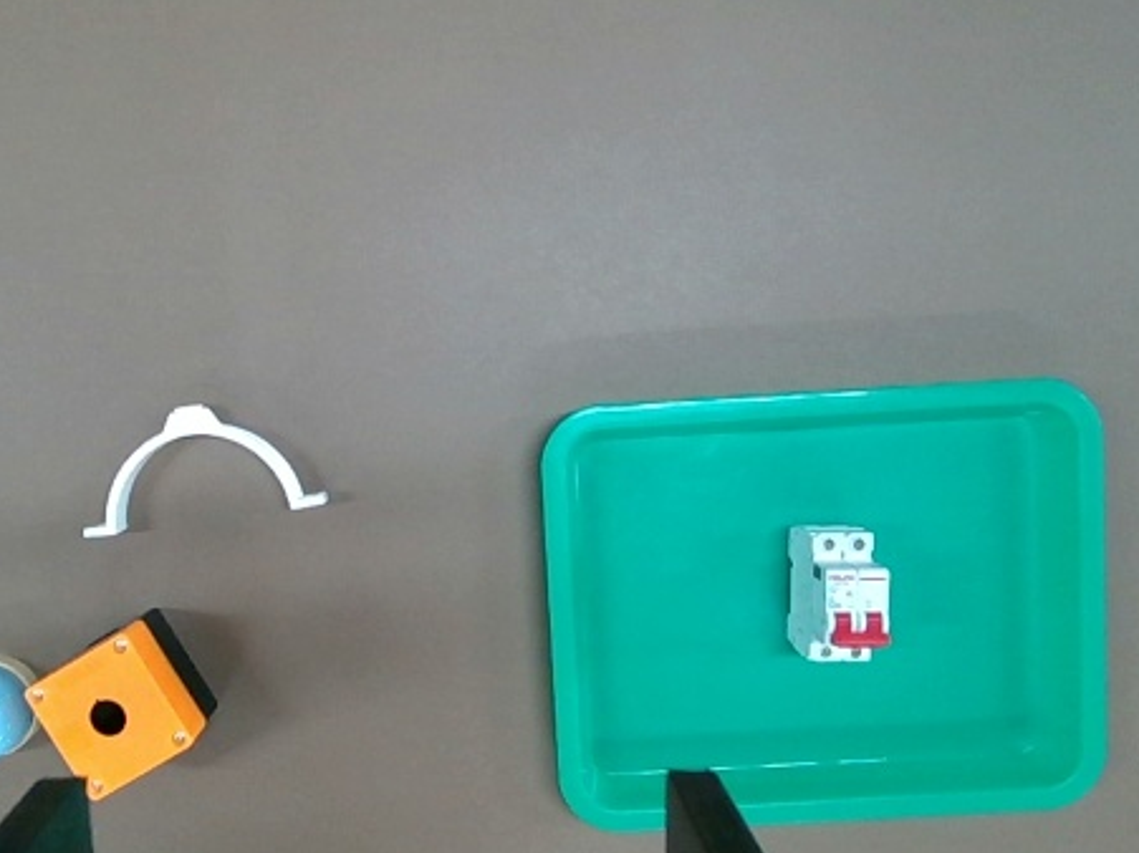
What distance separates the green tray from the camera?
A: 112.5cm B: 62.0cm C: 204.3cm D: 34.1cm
B
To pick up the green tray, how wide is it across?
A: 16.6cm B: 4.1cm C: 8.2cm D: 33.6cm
D
